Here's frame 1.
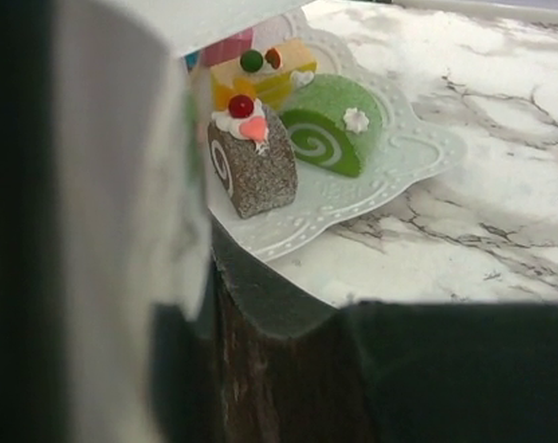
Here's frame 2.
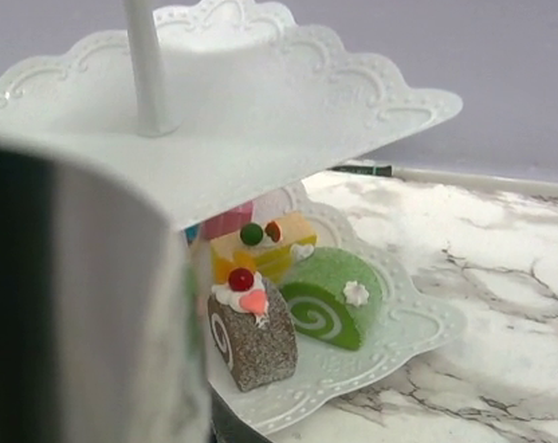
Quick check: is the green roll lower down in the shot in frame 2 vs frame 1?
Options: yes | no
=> yes
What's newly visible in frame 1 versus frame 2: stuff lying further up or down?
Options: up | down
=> down
